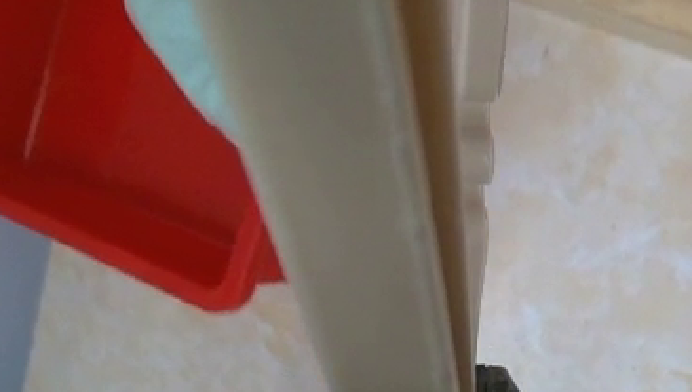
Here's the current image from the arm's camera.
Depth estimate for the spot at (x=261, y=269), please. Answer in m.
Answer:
0.452 m
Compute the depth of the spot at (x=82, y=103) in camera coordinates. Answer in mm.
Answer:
624 mm
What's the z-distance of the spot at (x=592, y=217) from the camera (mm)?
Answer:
417 mm
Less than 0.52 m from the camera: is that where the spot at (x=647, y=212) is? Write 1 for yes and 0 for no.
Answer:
1
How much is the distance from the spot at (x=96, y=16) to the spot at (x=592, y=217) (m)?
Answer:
0.388 m
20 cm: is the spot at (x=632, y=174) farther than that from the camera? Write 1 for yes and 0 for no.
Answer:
1
